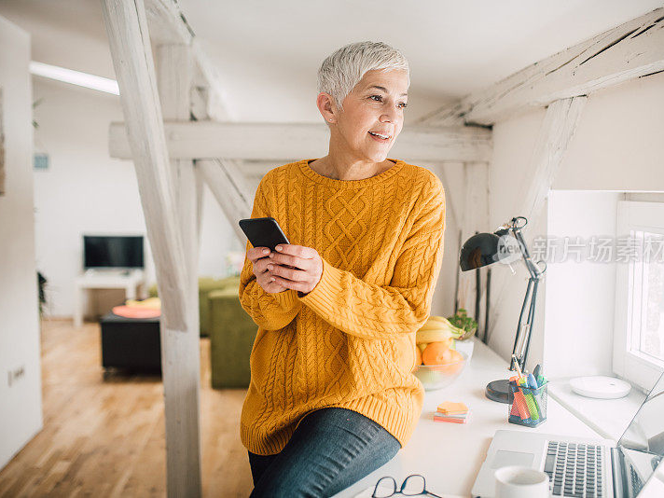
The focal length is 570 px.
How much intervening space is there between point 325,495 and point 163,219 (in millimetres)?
1274

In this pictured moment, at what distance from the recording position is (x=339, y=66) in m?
1.26

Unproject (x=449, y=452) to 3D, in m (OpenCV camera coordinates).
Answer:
(0.27, 0.48, 1.34)

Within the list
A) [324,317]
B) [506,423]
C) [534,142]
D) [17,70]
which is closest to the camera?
[324,317]

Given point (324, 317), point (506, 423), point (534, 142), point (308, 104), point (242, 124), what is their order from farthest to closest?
point (308, 104) → point (242, 124) → point (534, 142) → point (506, 423) → point (324, 317)

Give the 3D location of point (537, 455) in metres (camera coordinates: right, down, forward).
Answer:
(0.45, 0.45, 1.24)

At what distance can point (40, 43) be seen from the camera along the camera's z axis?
3608 millimetres

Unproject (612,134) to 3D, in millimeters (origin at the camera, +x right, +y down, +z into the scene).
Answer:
(765, -312, 1553)

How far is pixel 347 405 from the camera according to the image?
1.19 m

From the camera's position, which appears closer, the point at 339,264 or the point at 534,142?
the point at 339,264

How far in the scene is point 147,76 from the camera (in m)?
1.75

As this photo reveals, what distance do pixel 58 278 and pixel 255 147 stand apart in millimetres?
5234

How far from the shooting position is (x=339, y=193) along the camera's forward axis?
4.29ft

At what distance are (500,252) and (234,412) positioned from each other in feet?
8.52

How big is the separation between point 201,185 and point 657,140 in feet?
6.11

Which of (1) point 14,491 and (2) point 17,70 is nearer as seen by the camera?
(1) point 14,491

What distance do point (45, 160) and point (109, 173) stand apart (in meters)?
0.73

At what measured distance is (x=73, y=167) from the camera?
6.66 m

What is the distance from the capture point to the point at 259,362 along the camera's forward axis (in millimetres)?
1336

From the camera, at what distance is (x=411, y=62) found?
2.23m

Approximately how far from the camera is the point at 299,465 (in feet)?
3.51

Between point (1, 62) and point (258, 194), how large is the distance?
2.36m
